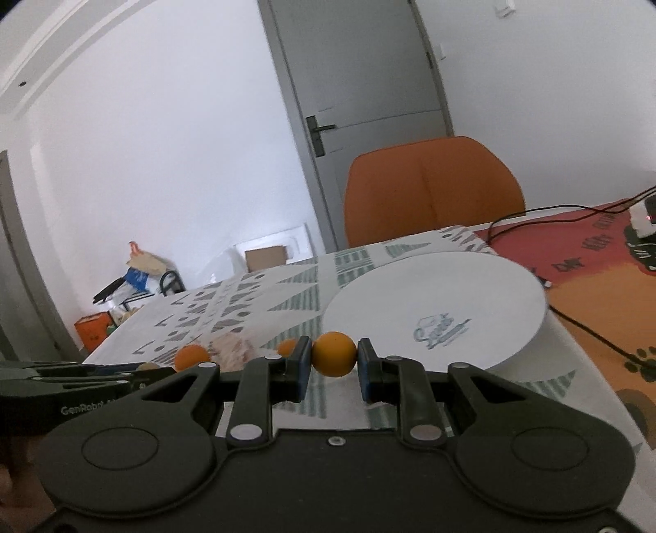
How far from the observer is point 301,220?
69.88 inches

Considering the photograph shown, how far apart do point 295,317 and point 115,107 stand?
2173 mm

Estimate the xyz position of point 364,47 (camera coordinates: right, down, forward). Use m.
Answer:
(0.155, -1.257, 1.385)

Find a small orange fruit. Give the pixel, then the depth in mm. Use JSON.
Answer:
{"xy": [334, 354], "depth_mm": 119}

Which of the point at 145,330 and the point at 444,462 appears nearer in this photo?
the point at 444,462

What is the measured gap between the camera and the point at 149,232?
5.874 feet

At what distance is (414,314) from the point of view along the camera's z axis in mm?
310

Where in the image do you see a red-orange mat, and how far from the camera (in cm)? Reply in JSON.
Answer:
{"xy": [595, 263], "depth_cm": 30.1}

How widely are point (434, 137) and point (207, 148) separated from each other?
1337mm

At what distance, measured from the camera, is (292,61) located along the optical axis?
141.1 cm

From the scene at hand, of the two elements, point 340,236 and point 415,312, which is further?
point 340,236

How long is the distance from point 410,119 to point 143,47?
183.7 centimetres

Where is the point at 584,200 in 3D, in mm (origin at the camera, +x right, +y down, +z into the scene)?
(747, -214, 684)

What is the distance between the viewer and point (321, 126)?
1.563 m

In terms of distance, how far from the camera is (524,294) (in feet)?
0.800

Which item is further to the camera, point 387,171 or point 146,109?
point 146,109

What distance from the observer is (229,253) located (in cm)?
171.4

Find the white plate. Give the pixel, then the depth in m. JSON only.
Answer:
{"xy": [472, 287], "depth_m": 0.306}

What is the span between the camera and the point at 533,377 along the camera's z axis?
190 millimetres

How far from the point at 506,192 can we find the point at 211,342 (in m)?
0.738
